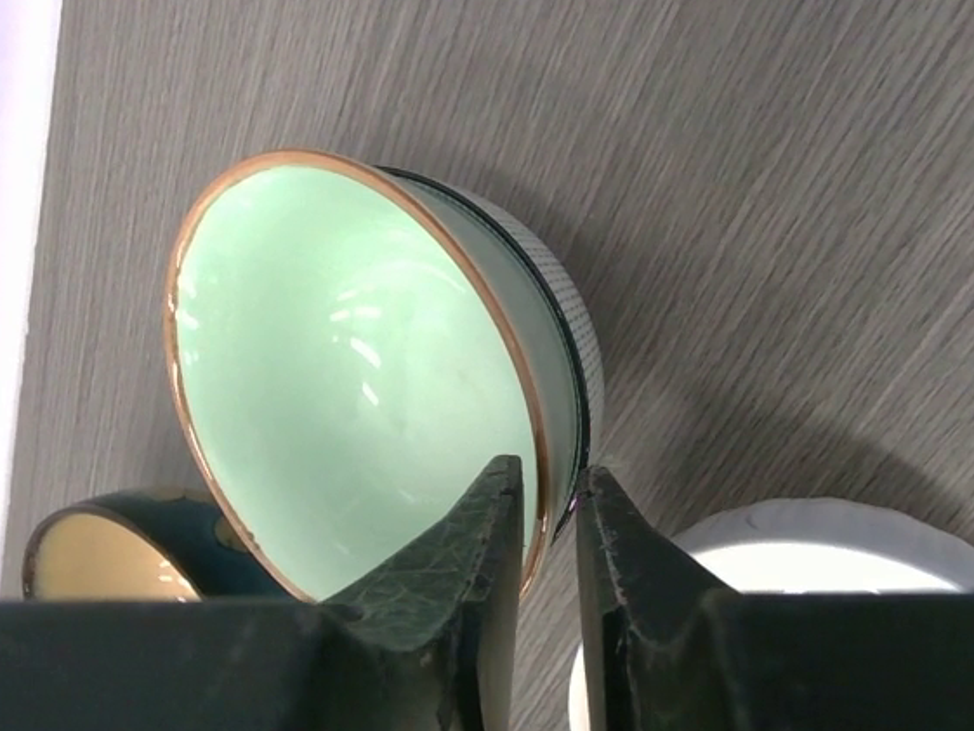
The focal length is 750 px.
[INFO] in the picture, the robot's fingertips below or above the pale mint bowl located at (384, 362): below
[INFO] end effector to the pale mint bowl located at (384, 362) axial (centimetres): 6
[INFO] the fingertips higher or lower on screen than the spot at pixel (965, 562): higher
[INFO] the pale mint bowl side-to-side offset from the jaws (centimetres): left: 5
